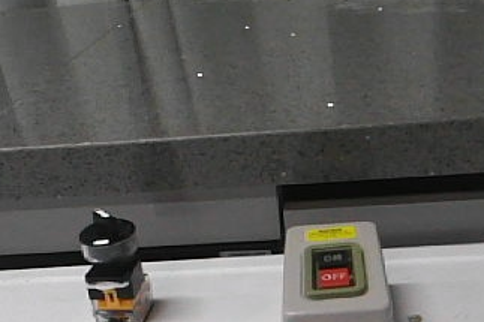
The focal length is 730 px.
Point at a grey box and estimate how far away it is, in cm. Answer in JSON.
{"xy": [337, 306], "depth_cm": 37.4}
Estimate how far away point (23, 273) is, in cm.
55.2
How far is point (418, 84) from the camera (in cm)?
54.2
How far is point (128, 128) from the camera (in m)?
0.522
